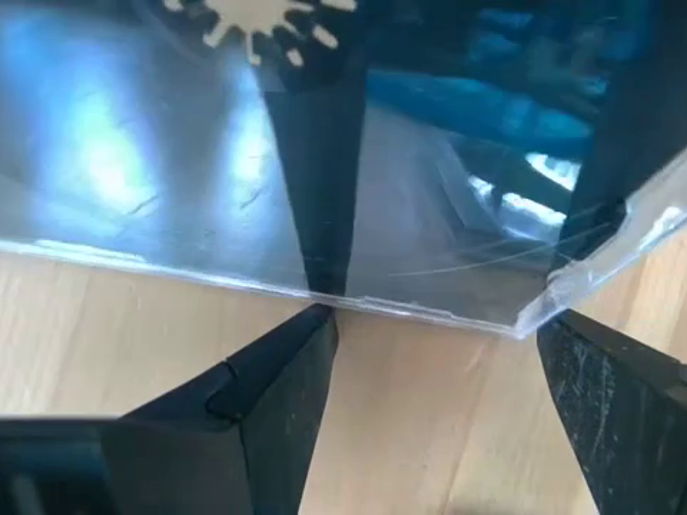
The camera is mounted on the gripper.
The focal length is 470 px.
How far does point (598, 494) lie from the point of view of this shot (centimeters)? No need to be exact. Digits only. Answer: 8
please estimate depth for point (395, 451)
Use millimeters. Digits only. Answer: 106
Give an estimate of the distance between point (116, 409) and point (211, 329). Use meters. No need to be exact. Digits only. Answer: 0.03
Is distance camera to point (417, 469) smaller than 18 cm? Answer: Yes
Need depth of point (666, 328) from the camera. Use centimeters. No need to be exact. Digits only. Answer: 10
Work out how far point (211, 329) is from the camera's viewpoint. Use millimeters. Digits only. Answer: 106
